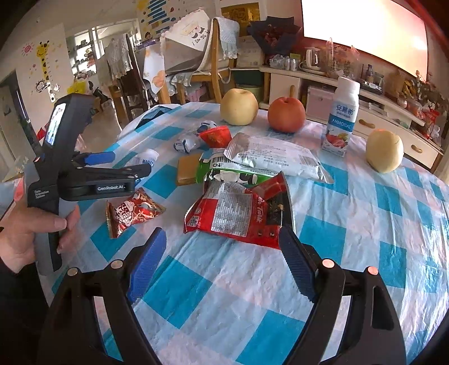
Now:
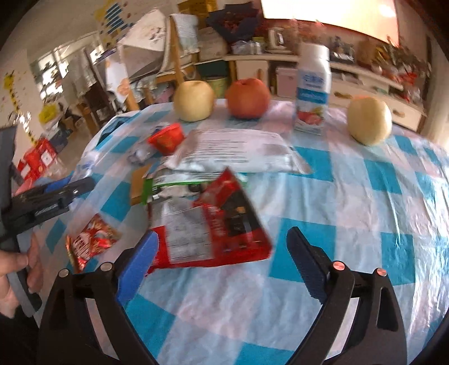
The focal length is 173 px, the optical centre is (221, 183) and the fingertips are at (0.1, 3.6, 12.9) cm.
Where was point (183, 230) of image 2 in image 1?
[231, 208]
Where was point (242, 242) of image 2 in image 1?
[272, 231]
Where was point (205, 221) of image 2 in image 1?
[251, 207]
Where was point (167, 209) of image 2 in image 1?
[223, 188]
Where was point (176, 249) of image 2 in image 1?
[220, 220]
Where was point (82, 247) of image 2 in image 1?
[126, 213]
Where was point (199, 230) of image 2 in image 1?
[243, 212]
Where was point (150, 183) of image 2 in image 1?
[207, 166]
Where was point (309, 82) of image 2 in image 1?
[340, 111]
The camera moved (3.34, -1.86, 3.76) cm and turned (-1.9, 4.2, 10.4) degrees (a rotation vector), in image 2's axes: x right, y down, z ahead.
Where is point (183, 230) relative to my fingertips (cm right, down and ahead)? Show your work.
Match in image 1: (231, 208)
Lens distortion: small
Corrected for the turn = (231, 208) rotated by (1.9, -4.2, -10.4) degrees = (222, 201)
Parallax in x = 222 - 183 = 39 px
Pixels from centre = 222 - 221 = 1 px
Depth = (focal length * move right - pixels from centre * move ahead) / parallax = (173 * 3.34 - 1 * 3.76) / 39 = (577.82 - 3.76) / 39 = 574.06 / 39 = 14.7 cm
Right of the camera: about -3.4 cm
Down from the camera: about 4.2 cm
From the fingertips = (right, down, depth) - fingertips = (-3.4, 4.2, 14.7) - (0.1, 3.6, 12.9) = (-3.5, 0.6, 1.8) cm
Would closing now pinch that exact spot? no
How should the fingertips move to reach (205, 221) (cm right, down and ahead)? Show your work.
Match in image 1: (251, 207)
Lens distortion: small
Corrected for the turn = (251, 207) rotated by (1.9, -4.2, -10.4) degrees = (241, 196)
Parallax in x = 241 - 205 = 36 px
Pixels from centre = 241 - 221 = 20 px
Depth = (focal length * move right - pixels from centre * move ahead) / parallax = (173 * 3.34 - 20 * 3.76) / 36 = (577.82 - 75.2) / 36 = 502.62 / 36 = 14.0 cm
Right of the camera = (x - centre x) * depth / focal length = (205 - 221) * 14.0 / 173 = -1.3 cm
Down from the camera = (y - centre y) * depth / focal length = (221 - 183) * 14.0 / 173 = 3.1 cm
From the fingertips = (right, down, depth) - fingertips = (-1.3, 3.1, 14.0) - (0.1, 3.6, 12.9) = (-1.4, -0.5, 1.1) cm
Would closing now pinch that exact spot? maybe
